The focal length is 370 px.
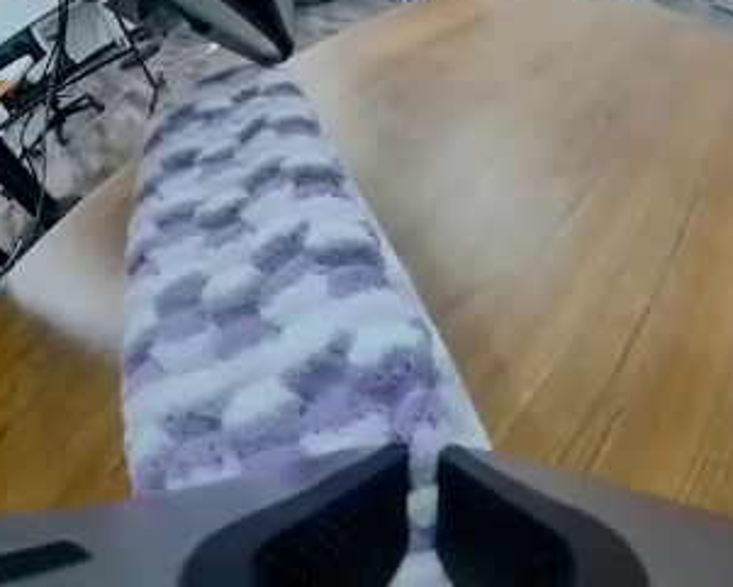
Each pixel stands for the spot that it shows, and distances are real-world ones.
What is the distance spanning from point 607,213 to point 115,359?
0.339 metres

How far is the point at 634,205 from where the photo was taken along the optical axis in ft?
0.621

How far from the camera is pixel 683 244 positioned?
0.549 ft

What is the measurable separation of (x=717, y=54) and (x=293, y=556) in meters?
0.587

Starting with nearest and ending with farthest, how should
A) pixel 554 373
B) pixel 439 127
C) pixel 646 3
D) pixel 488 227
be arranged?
pixel 554 373 → pixel 488 227 → pixel 439 127 → pixel 646 3

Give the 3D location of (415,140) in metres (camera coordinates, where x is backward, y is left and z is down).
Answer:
(-0.256, -0.034, -0.114)

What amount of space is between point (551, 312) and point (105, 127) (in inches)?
119.01

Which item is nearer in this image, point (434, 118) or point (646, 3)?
point (434, 118)

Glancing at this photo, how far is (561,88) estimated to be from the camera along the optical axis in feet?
0.880

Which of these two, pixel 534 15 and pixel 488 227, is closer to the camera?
pixel 488 227

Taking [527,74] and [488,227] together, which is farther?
[527,74]

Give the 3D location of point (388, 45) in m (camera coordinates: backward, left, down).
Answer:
(-0.362, -0.017, -0.279)

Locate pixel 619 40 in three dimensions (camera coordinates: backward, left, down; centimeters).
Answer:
(-30.6, -28.7, -29.9)

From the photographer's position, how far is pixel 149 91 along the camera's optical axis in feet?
7.724

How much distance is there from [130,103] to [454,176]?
304.4cm

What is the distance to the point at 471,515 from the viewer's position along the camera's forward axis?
0.084 m

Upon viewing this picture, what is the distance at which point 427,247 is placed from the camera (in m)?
0.207

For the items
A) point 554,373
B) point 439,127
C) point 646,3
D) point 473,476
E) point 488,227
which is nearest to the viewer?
point 473,476

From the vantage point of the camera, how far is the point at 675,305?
15.1 cm

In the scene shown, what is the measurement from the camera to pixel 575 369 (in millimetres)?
152

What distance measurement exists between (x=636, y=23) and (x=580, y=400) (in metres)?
0.515

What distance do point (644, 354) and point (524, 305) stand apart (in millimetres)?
65

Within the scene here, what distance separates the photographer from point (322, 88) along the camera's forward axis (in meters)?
0.331
